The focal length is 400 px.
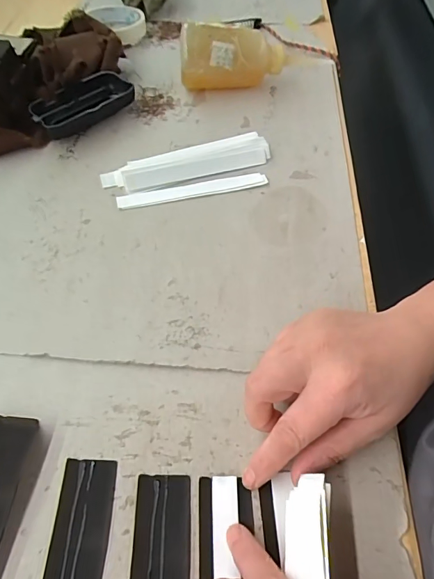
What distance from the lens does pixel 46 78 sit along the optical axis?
448 millimetres

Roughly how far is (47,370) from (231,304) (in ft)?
0.472

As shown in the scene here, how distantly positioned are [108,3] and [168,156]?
1.094ft

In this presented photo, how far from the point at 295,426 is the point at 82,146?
355mm

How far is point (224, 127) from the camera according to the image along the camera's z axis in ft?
1.467

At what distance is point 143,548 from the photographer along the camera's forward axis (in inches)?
9.10

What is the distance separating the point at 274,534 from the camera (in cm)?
23.3

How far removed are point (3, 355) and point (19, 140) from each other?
232 millimetres

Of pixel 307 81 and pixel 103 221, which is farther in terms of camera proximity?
pixel 307 81

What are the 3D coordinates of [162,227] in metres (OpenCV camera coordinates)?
(-0.049, -0.056, 0.366)

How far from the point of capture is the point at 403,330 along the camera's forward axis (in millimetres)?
253

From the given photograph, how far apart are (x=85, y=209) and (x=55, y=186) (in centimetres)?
4.5

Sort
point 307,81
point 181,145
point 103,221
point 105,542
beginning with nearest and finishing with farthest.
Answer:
point 105,542
point 103,221
point 181,145
point 307,81

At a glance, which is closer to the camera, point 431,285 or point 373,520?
point 373,520

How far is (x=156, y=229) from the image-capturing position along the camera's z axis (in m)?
0.364

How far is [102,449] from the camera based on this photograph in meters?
0.260

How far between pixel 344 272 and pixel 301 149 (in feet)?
0.517

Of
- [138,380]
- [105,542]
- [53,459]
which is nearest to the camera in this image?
[105,542]

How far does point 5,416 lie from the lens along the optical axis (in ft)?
0.890

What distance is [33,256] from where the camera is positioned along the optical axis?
344mm

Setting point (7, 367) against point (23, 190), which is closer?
point (7, 367)

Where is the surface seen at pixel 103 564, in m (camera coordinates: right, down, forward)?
(-0.064, 0.154, 0.227)

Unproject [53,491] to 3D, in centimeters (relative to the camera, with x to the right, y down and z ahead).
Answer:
(-9.9, 12.3, 24.7)
